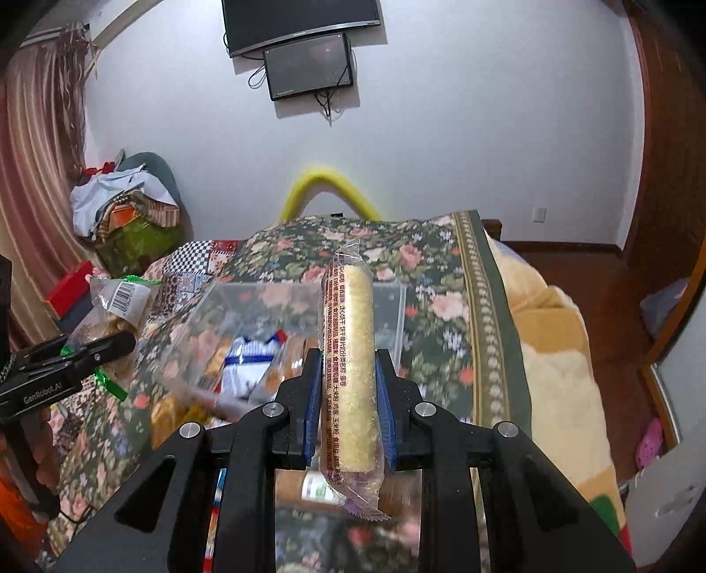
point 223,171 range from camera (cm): 132
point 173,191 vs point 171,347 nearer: point 171,347
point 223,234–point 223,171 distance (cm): 42
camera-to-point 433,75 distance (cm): 92
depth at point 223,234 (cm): 158
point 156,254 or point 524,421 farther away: point 156,254
